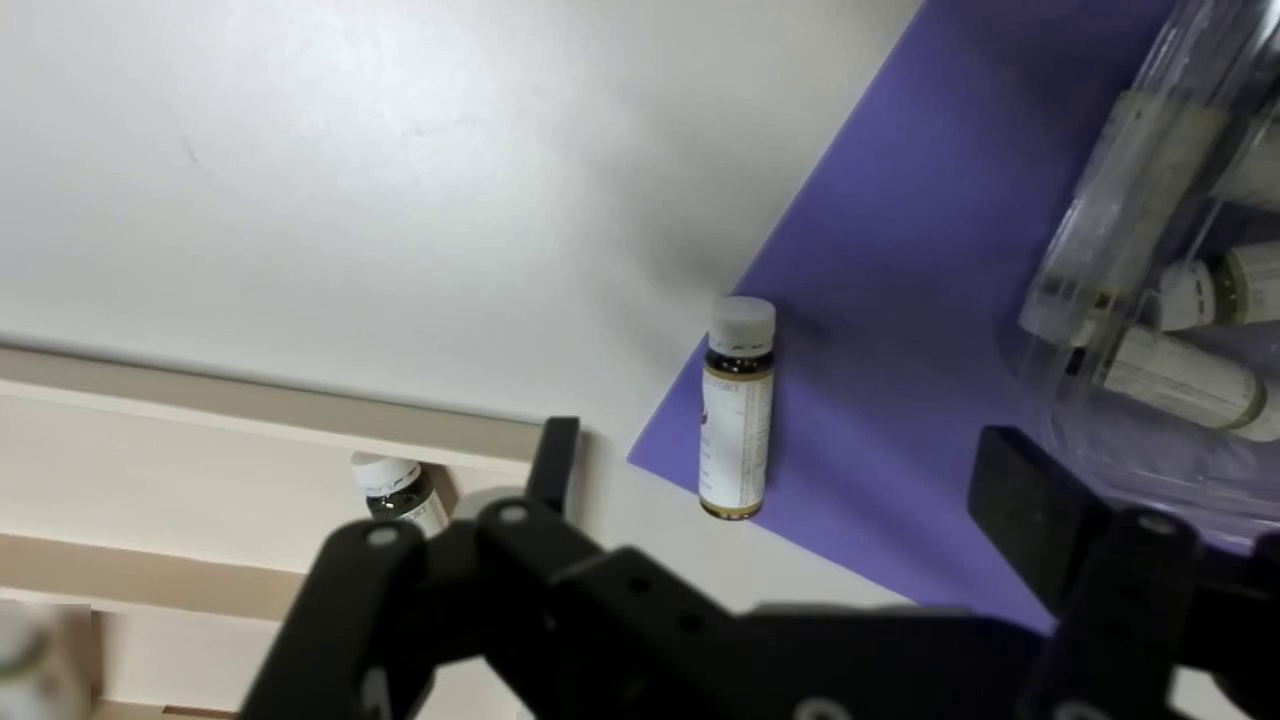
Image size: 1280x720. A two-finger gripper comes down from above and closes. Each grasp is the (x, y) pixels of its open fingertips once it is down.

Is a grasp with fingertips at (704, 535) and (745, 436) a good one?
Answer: No

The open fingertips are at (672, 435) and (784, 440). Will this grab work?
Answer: Yes

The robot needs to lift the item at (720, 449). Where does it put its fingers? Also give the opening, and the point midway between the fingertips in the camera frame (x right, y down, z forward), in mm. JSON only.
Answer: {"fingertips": [[668, 400], [795, 400]], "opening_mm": 46, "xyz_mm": [32, 13, 263]}

